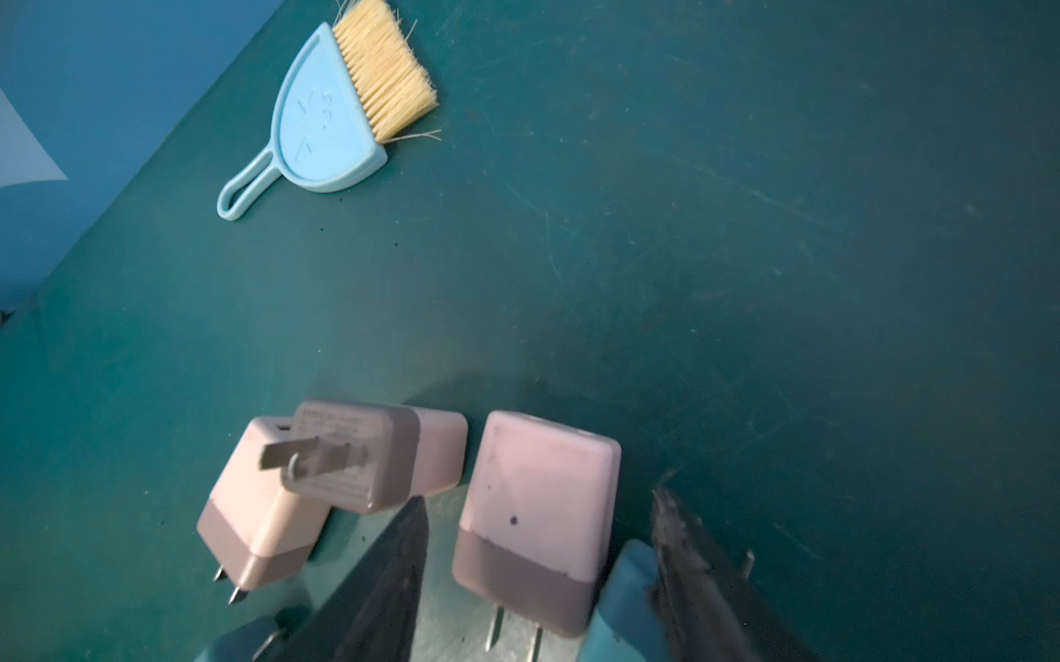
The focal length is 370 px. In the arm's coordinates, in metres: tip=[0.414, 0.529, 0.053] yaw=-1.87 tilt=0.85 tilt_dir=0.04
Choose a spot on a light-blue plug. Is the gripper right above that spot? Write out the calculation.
Light-blue plug: at (625, 602)
Where the gripper would land: (533, 525)
Error right in the picture ~ 0.022 m
Error up in the picture ~ -0.014 m
Picture right, in the arm's axes = (cos(yaw), sin(yaw)) = (cos(-1.87), sin(-1.87)) = (-0.295, -0.956)
Picture up, in the arm's axes = (-sin(yaw), cos(yaw)) = (0.956, -0.295)
Move = error right * picture right + error up * picture up = 0.022 * (-0.295, -0.956) + (-0.014) * (0.956, -0.295) = (-0.020, -0.017) m
Target = tip + move = (0.414, 0.529) + (-0.020, -0.017) = (0.394, 0.512) m
Length of the move = sqrt((-0.020)**2 + (-0.017)**2) = 0.026 m
Lined up (within 0.02 m)? 0.026 >= 0.02, so no
